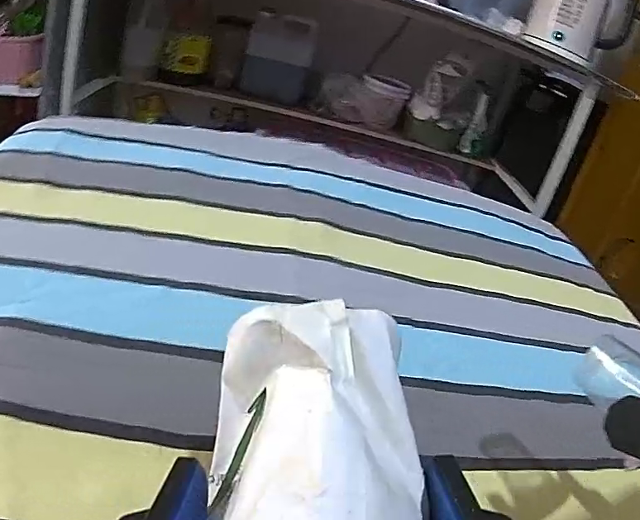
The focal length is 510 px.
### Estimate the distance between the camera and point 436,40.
approximately 1261 millimetres

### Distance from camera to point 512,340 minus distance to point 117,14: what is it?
approximately -714 millimetres

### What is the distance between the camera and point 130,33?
approximately 1045 millimetres

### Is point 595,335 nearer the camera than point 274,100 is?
yes

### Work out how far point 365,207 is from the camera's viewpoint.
approximately 425 millimetres

